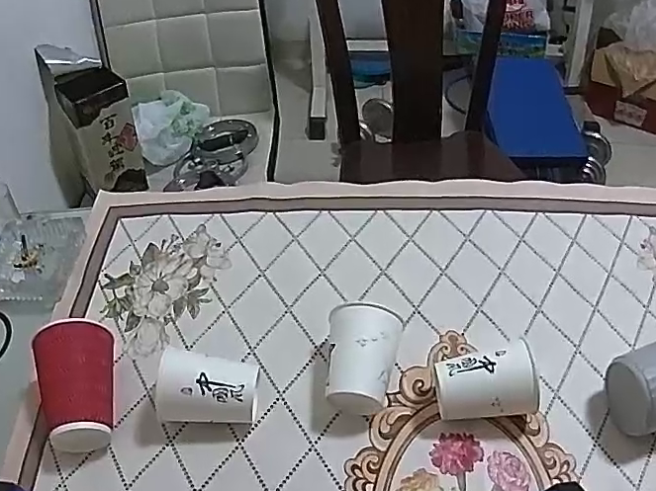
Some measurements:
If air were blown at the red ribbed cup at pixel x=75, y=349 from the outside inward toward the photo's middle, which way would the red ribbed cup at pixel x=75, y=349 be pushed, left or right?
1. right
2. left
1. right
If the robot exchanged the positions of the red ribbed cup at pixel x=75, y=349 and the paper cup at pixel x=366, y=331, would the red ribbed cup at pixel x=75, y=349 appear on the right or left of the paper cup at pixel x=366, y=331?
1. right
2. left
1. right
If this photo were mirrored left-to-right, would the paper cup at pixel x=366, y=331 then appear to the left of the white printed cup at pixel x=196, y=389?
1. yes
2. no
1. yes
